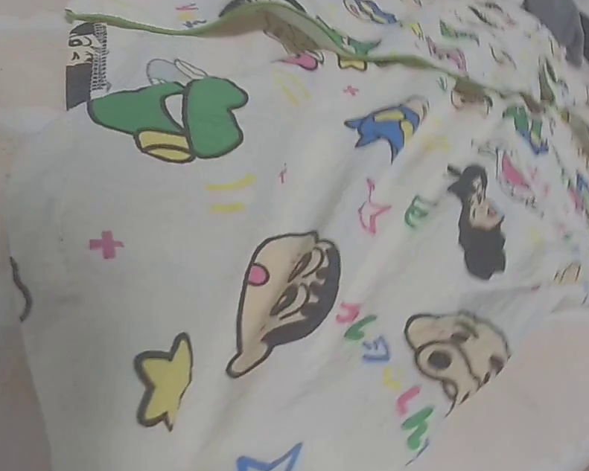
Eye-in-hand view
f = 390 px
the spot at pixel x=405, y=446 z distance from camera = 11.4 centimeters.
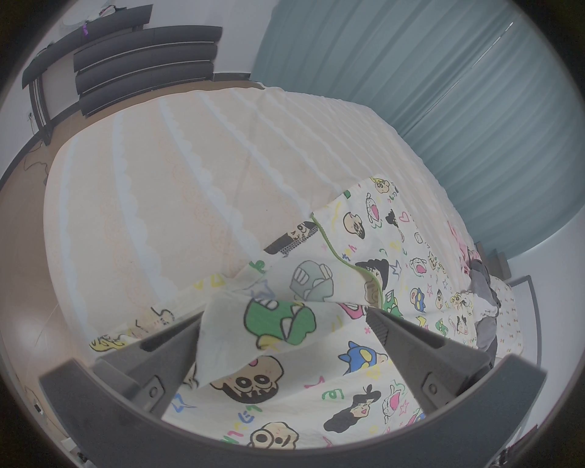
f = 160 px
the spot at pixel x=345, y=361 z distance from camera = 11.4 centimeters.
